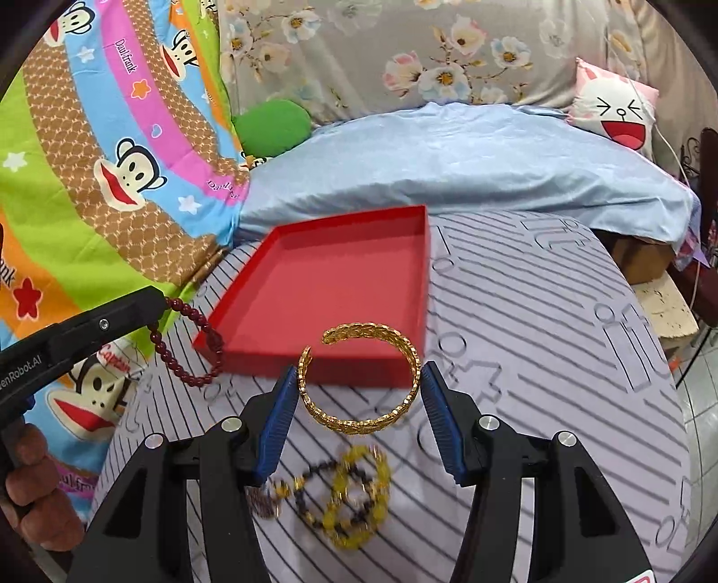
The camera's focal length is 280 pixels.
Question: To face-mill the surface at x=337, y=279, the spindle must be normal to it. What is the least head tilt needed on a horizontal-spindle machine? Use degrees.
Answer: 90 deg

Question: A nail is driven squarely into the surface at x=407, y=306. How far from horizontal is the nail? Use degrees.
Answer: 88 deg

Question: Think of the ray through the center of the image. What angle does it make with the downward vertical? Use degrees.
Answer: 50 deg

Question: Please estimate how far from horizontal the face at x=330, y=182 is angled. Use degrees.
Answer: 2 deg

